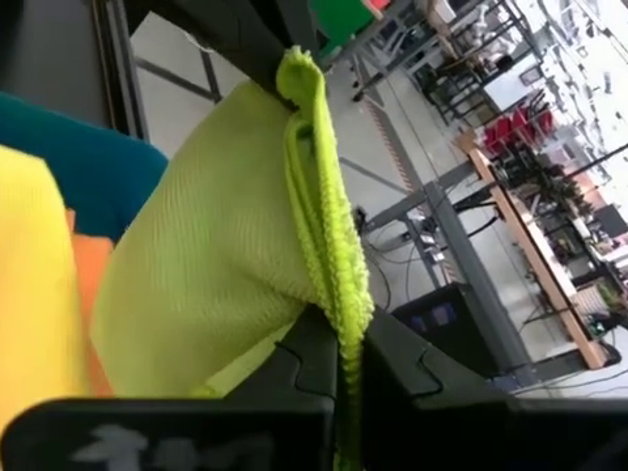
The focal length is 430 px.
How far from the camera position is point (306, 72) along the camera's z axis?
0.425 ft

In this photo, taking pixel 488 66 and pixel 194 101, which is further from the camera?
pixel 488 66

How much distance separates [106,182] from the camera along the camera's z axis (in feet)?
0.937

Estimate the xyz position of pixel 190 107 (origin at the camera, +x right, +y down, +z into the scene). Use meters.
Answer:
(-0.548, -0.564, 1.856)

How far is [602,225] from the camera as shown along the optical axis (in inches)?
120.52

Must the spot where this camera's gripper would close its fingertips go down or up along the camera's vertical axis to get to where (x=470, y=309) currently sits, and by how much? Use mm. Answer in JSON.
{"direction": "down", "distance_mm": 361}

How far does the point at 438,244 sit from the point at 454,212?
1.058 ft

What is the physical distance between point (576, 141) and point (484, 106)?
81.9cm

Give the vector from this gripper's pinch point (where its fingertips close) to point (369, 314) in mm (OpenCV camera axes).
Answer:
(5, -3, -20)

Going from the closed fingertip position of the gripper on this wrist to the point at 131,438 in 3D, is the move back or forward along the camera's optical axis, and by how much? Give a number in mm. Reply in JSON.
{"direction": "back", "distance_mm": 74}

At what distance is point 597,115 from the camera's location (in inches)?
128.89

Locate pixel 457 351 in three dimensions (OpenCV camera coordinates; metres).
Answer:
(0.752, 0.610, 2.252)

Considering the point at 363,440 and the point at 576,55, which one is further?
the point at 576,55

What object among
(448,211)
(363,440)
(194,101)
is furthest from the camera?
(448,211)

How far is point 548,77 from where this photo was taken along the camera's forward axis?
351.6cm

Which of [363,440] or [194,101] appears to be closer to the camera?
[363,440]

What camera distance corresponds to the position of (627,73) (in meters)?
3.198

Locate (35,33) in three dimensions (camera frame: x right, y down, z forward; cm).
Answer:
(-21.4, -15.5, 31.6)

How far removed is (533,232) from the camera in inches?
85.49

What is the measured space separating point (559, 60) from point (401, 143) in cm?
138.9

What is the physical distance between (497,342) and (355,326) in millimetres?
2339

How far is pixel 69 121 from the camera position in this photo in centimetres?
24.9

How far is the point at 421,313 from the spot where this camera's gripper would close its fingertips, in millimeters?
2350

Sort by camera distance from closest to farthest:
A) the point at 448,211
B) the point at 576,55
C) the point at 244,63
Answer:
the point at 244,63
the point at 448,211
the point at 576,55

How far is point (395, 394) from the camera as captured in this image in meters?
0.065

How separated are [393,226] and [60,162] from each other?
2699 mm

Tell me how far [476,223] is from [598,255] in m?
0.973
